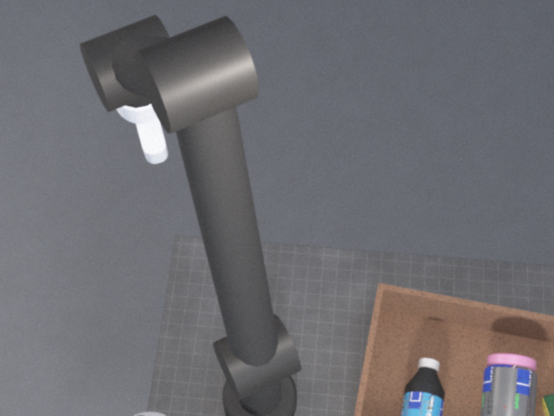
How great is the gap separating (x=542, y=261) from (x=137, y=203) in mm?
919

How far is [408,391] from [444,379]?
0.263ft

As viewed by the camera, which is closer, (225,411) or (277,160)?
(225,411)

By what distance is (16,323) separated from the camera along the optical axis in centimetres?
219.0

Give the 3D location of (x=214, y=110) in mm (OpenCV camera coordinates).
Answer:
(-56, -87, 908)

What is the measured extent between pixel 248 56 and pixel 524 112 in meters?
1.675

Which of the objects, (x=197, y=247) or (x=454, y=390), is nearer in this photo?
(x=454, y=390)

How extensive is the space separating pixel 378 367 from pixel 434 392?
0.343ft

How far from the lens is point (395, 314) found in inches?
59.89

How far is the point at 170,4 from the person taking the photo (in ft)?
8.582

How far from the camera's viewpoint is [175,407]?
57.37 inches

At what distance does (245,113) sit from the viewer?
245.0 cm

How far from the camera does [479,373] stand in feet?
4.838

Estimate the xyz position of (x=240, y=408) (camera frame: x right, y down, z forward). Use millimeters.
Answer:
(-51, 279, 1420)

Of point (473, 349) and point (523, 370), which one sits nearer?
point (523, 370)

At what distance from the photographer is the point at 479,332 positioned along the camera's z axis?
1506mm

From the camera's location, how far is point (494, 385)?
1.384m

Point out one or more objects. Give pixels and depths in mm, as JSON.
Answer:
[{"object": "jar", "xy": [509, 386], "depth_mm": 1374}]
